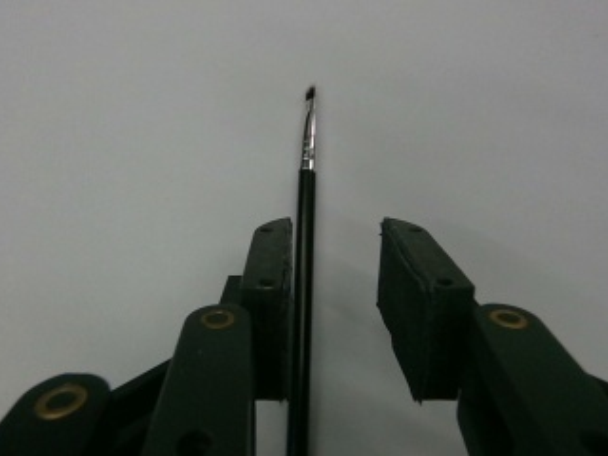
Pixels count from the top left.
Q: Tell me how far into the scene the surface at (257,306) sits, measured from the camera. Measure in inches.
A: 2.9
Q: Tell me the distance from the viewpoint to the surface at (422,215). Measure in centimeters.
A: 13.8
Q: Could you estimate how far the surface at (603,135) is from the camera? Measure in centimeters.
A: 15.3
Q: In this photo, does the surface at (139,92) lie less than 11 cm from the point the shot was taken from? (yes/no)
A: no
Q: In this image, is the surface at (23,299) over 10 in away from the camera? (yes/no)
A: no
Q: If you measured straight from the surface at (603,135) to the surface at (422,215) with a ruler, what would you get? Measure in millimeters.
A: 79
